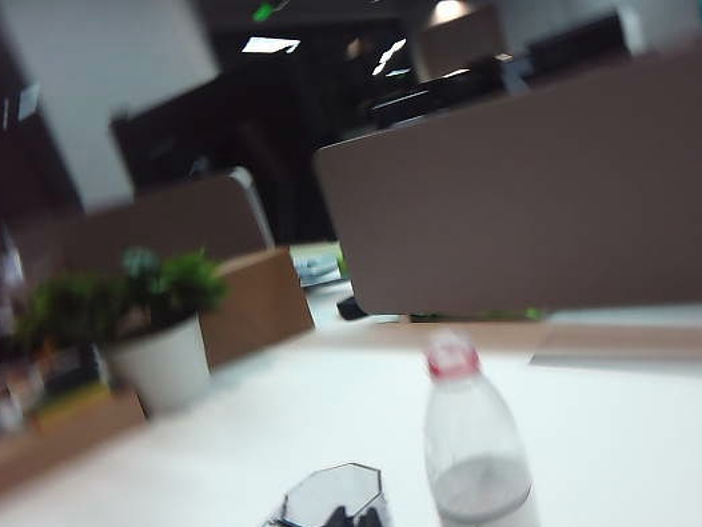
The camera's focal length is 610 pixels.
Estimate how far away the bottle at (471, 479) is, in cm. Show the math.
Physical size ≈ 6.4 cm
Endpoints: (430, 490), (528, 466)
Apparent size = √((528 - 430)² + (490 - 466)²) = 101 px
Distance = focal length × physical size / apparent size = 610 × 6.4 / 101 = 38.7 cm
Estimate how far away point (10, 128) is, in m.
4.216
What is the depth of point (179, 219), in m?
1.479
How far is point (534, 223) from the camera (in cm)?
87.3
